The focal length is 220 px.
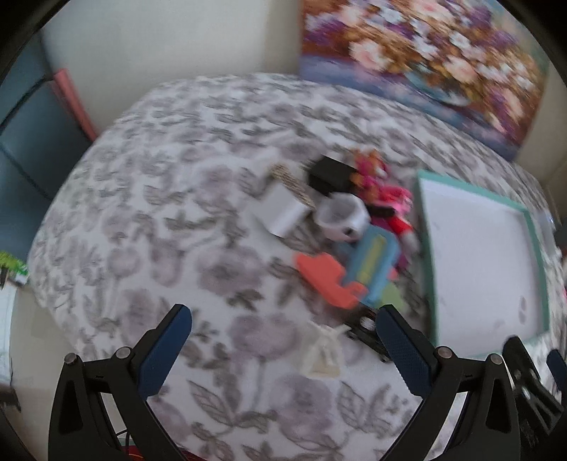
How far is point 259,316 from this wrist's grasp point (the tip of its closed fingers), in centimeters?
8.6

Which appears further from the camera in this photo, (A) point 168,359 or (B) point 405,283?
(B) point 405,283

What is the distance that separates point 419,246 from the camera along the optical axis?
0.212 metres

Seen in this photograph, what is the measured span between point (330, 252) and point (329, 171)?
0.096m

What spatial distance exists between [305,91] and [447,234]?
385 millimetres

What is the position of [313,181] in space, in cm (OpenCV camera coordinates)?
(3.7, -7.5, 25.4)

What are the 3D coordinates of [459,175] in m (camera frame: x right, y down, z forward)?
(0.305, -0.117, 0.269)

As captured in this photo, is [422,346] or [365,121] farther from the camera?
[365,121]

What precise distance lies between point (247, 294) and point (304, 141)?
0.234m

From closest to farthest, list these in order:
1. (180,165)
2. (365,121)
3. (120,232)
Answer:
1. (120,232)
2. (180,165)
3. (365,121)

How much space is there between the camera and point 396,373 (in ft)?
0.554

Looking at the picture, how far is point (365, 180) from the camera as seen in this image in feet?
0.724

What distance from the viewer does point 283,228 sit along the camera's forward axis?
0.728 feet

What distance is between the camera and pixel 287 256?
0.751 ft

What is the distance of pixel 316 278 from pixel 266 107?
0.336 meters

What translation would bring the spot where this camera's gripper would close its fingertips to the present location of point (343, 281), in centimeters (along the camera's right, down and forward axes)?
(5.5, -0.1, 5.6)

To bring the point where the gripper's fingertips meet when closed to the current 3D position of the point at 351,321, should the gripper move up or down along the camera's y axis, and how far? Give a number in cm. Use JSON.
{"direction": "down", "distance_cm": 3.2}

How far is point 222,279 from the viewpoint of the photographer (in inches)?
8.73

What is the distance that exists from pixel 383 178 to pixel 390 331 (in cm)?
21.0

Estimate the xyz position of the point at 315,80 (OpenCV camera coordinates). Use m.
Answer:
(0.077, -0.379, 0.397)

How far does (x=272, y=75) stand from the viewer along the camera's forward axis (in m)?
0.428

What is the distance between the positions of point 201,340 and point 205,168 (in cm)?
23.1

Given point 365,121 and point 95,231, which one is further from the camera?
point 365,121

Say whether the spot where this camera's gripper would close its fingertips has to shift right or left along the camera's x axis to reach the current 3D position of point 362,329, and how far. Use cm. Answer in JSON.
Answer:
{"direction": "right", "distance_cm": 6.8}

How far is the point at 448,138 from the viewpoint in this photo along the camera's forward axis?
0.311m

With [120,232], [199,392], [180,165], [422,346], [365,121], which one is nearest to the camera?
[422,346]

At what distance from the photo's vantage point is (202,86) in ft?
1.429
